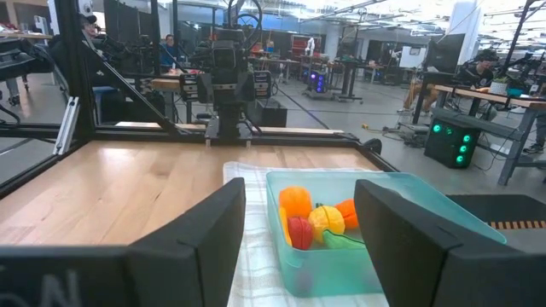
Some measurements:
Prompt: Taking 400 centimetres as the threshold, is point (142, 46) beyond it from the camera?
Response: no

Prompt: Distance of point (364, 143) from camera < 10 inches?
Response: no

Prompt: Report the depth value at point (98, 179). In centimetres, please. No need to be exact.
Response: Roughly 51 centimetres from the viewpoint.

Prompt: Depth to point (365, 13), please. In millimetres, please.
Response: Roughly 4875 millimetres.

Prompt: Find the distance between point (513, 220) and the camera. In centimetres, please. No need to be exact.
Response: Depth: 211 centimetres.

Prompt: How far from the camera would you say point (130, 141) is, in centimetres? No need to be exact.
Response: 71 centimetres from the camera.

